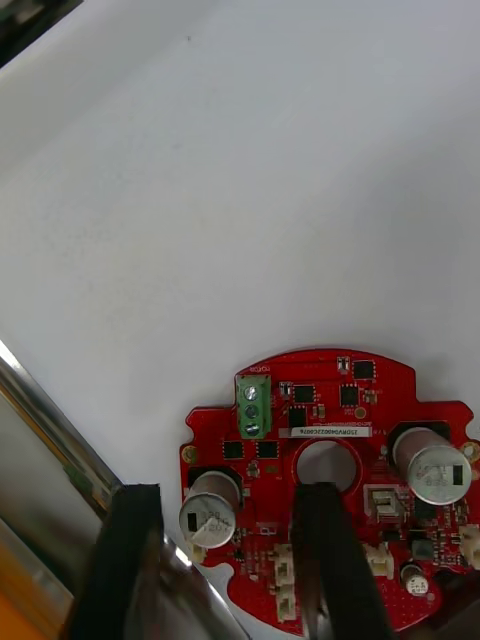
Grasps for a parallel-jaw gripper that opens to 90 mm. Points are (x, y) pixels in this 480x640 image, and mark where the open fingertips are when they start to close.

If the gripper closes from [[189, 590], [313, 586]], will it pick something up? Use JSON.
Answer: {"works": false, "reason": "misses"}

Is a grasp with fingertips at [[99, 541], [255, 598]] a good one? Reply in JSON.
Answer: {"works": false, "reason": "misses"}

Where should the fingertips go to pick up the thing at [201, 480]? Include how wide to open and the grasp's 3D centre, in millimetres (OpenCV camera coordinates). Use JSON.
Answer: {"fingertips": [[147, 489], [273, 509]], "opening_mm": 38, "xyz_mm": [-6, 57, 117]}

